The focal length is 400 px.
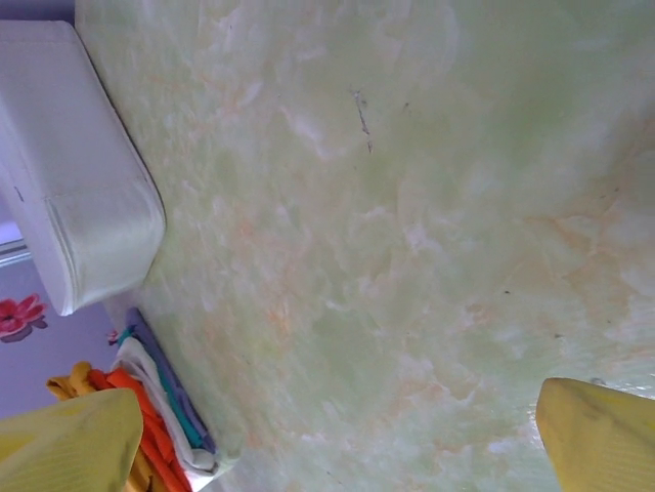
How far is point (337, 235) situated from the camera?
0.211 meters

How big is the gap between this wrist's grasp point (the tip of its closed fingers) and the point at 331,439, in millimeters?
220

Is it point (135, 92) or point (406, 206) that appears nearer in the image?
point (406, 206)

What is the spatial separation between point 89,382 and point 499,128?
53.9 centimetres

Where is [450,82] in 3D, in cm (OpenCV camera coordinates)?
(4.3, -5.8, 14.1)

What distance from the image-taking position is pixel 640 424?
0.068 m

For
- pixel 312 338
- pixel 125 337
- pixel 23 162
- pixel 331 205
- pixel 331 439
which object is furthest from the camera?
pixel 125 337

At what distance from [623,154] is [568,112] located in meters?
0.020

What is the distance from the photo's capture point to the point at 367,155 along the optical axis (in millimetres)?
179

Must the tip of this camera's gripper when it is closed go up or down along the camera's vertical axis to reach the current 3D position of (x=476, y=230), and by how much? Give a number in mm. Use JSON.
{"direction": "up", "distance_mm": 43}

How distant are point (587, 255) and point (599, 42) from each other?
6.2 centimetres

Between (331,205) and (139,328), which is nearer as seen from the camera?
(331,205)

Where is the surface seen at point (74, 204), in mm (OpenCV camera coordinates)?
(-205, -34, 316)

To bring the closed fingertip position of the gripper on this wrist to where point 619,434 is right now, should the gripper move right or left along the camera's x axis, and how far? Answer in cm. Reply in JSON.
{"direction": "right", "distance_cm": 4.8}

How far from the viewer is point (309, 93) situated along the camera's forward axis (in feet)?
0.631

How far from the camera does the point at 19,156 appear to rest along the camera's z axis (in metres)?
0.318

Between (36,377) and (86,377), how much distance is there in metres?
0.336

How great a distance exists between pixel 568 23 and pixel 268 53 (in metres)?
0.140

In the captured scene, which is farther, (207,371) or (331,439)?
(207,371)

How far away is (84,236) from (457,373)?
0.298 meters

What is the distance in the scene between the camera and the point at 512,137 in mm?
132

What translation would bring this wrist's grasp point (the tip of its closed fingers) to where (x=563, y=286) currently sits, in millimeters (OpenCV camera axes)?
(78, -23, 43)

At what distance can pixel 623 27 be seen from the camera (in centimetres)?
10.4

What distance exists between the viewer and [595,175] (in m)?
0.119

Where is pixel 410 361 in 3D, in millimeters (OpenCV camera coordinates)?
(41, 58, 202)

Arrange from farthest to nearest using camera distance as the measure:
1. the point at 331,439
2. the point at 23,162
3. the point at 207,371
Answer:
the point at 207,371 → the point at 23,162 → the point at 331,439

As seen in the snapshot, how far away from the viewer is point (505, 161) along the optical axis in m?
0.136
